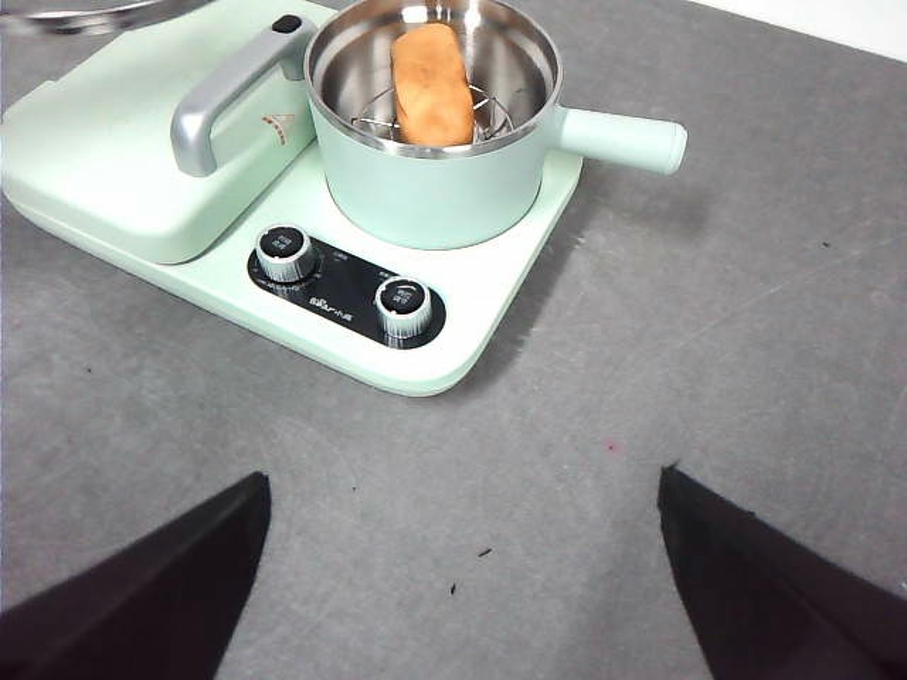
> To avoid crossing, the arm entering from the image's left edge should take which object, the lid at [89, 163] or the knob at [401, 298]?
A. the lid B. the knob
A. the lid
> Which direction, left or right, must x grow across the image so that the knob gets a smaller x than the lid?
A. left B. right
A. left
